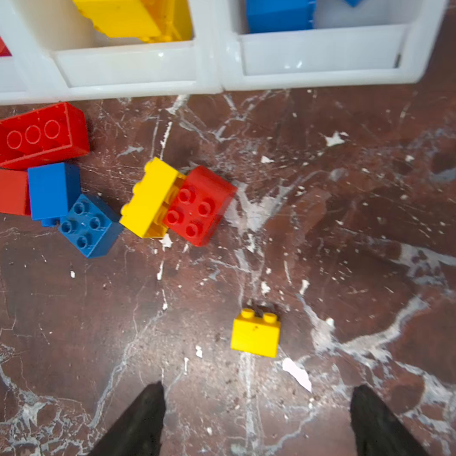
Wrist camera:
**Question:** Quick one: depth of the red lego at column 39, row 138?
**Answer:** 21.5 cm

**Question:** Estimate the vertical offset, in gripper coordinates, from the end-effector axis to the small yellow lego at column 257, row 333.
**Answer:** Down: 5.9 cm

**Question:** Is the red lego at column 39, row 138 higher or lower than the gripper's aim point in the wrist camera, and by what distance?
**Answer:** Up: 4.8 cm

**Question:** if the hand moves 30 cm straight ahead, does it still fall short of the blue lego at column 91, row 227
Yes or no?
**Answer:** No

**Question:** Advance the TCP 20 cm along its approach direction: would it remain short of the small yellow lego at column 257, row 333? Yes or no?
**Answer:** No

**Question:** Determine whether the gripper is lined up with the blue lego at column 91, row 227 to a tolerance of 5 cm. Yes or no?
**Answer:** No

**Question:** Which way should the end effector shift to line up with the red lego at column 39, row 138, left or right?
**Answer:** Left

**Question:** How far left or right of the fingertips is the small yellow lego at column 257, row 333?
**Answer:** Right: 0.4 cm

